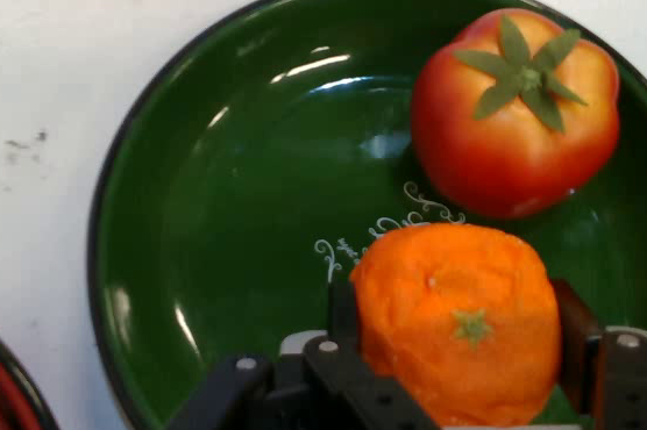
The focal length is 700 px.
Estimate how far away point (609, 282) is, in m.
0.27
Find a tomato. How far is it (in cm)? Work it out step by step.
Pixel: (514, 112)
Endpoints: (433, 181), (597, 46)
Size in the image = sqrt((597 - 433)^2 + (181 - 46)^2) = 212 px
True size ≈ 7.3 cm
Distance = focal length * true size / size in the image = 700 * 7.3 / 212 = 24.1 cm
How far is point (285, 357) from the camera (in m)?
0.14
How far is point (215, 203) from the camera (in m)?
0.28
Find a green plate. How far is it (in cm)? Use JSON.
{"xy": [237, 217], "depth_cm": 28.0}
